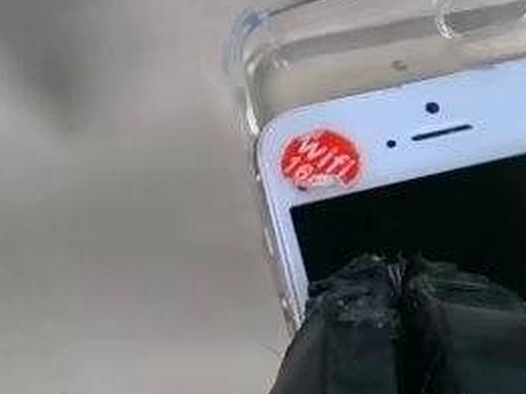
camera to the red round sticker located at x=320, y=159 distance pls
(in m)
0.119
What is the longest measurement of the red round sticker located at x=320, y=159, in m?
0.012
